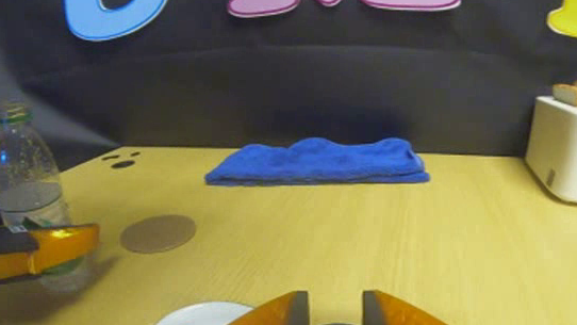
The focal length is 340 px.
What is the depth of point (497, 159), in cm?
60.9
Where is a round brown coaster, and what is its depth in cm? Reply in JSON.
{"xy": [158, 232], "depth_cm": 39.1}
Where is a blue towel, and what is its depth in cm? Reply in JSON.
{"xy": [318, 161], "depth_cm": 57.5}
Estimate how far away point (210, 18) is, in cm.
52.5
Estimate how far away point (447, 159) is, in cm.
62.0
